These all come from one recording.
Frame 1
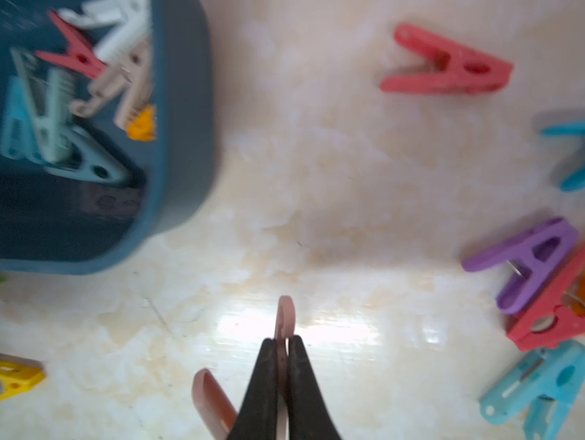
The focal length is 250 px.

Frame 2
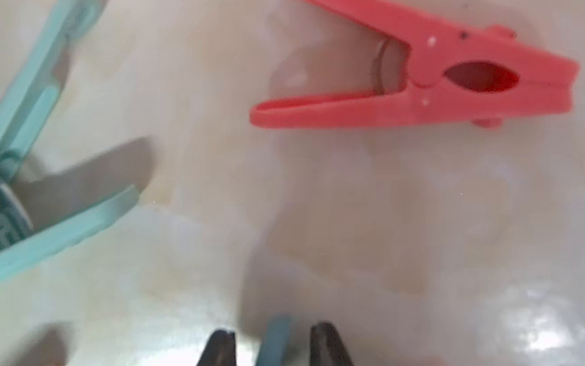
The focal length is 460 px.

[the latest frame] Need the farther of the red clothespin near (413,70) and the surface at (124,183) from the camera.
surface at (124,183)
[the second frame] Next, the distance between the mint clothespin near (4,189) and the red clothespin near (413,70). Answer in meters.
0.093
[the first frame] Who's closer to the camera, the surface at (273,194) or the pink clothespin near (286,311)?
pink clothespin near (286,311)
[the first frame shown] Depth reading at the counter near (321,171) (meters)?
0.148
